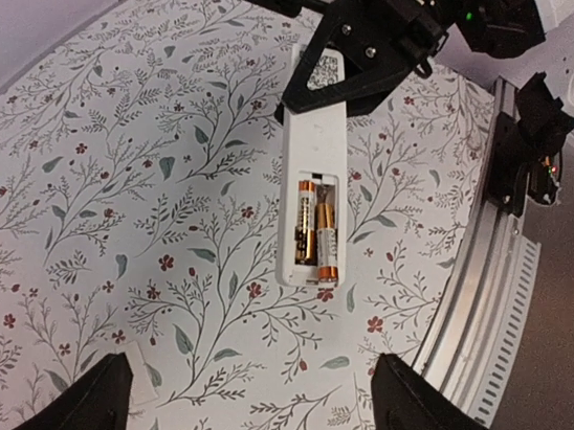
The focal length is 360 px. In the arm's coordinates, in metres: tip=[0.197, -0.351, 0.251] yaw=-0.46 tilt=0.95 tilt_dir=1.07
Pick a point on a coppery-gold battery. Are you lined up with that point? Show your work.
Coppery-gold battery: at (306, 230)
Spot straight below the gripper: (236, 378)
Error right in the picture ≈ 0.032 m
Error up in the picture ≈ 0.075 m
Picture right, in the arm's axes = (cos(yaw), sin(yaw)) = (cos(-0.46), sin(-0.46)) = (0.896, -0.444)
Picture up, in the arm's axes = (-sin(yaw), cos(yaw)) = (0.444, 0.896)
Move = error right * picture right + error up * picture up = 0.032 * (0.896, -0.444) + 0.075 * (0.444, 0.896) = (0.062, 0.053) m
New position = tip + move = (0.197, -0.351) + (0.062, 0.053) = (0.259, -0.298) m
Length of the move = sqrt(0.062^2 + 0.053^2) = 0.082 m
Lined up (within 0.02 m)? 0.082 >= 0.02, so no
